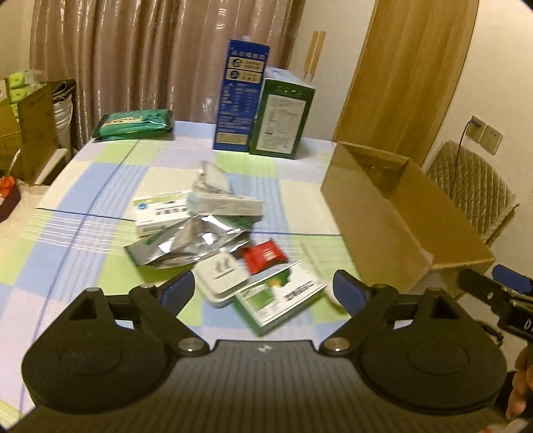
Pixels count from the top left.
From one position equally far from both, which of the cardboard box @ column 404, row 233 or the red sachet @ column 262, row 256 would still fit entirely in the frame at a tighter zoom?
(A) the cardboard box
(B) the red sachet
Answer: (B)
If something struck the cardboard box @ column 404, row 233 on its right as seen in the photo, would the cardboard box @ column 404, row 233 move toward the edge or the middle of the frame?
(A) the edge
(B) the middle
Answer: (B)
